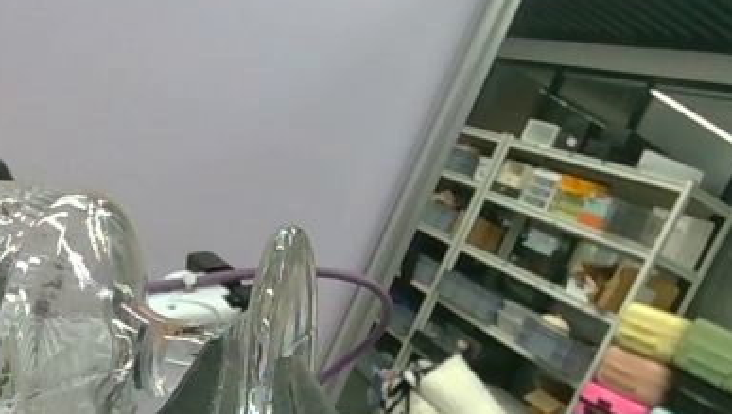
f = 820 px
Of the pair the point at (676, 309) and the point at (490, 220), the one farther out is the point at (490, 220).
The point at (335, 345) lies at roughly 85 centimeters from the camera.
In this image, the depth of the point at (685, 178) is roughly 436 centimeters.
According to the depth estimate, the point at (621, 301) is 434 centimeters from the camera.
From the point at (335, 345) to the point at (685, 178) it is 387 centimeters.
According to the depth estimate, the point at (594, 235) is 450 centimeters from the camera.
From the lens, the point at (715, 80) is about 470 centimeters away.
